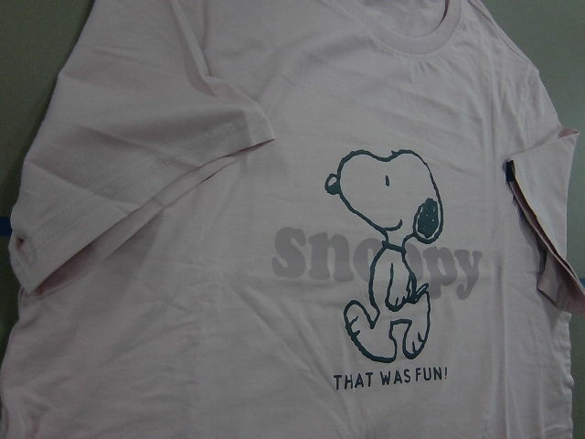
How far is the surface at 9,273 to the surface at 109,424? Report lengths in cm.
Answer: 9.6 centimetres
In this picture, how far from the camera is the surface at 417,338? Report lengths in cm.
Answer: 34.1 centimetres
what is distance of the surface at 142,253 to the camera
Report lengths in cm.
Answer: 24.8 centimetres
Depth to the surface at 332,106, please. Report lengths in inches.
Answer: 13.0 inches
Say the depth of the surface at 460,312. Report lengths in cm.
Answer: 37.0 centimetres
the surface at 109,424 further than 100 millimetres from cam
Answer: Yes
